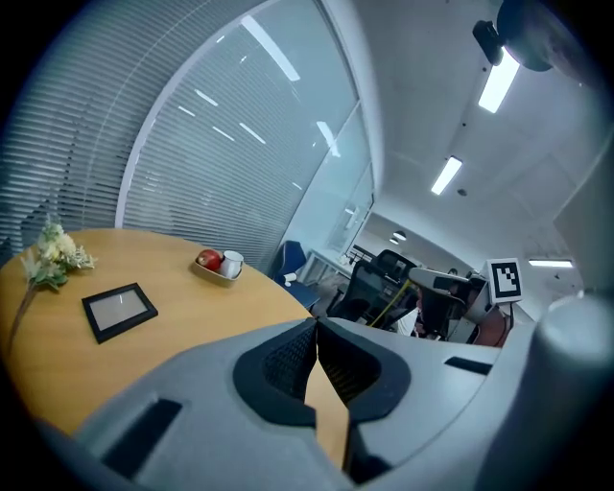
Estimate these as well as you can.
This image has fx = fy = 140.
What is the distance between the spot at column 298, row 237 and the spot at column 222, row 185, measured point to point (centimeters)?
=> Roughly 94.8 cm.
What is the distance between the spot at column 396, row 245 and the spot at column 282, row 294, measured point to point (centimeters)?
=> Roughly 508.3 cm.
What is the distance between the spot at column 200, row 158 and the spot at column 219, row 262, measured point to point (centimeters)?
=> Roughly 47.5 cm.
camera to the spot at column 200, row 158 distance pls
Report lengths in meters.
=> Estimated at 0.494 m.
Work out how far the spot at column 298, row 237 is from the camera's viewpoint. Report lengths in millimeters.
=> It's 1505 mm away.
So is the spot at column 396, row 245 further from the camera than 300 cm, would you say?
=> Yes.
